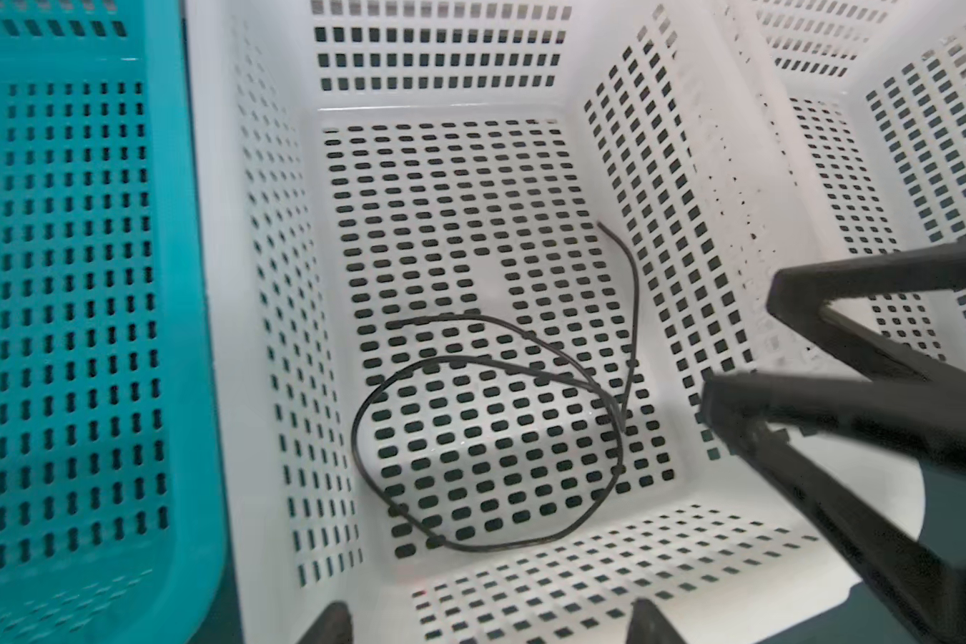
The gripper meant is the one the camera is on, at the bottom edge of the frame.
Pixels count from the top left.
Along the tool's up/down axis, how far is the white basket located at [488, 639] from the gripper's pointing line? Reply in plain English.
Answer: Nudge it 2.8 in down.
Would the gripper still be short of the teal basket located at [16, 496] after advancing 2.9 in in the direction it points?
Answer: Yep.
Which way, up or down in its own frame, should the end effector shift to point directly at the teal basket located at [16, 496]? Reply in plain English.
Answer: It's down in the gripper's frame.
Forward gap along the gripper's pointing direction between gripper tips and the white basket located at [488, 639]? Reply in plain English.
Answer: Approximately 1.9 in.
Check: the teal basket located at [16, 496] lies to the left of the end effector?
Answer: Yep.
